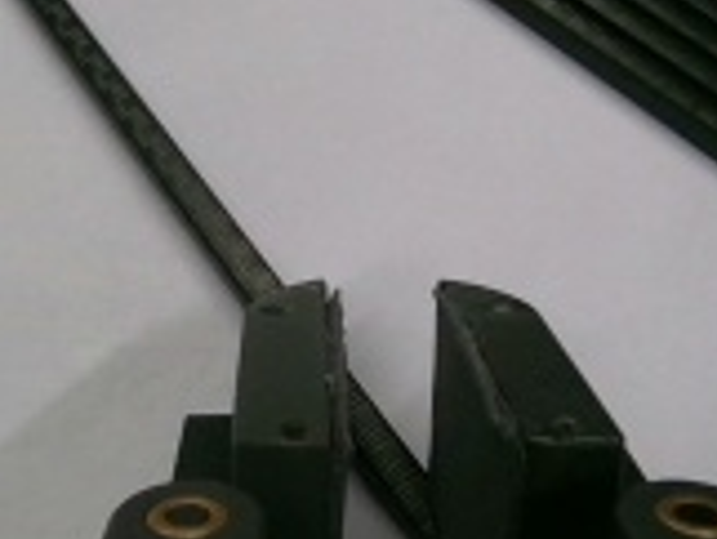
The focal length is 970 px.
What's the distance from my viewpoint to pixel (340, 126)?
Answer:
roughly 13.0 cm
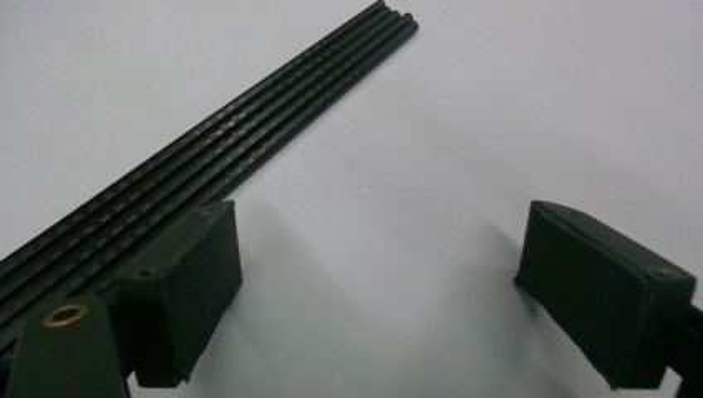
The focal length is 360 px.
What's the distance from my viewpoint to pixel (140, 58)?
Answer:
roughly 14.3 cm
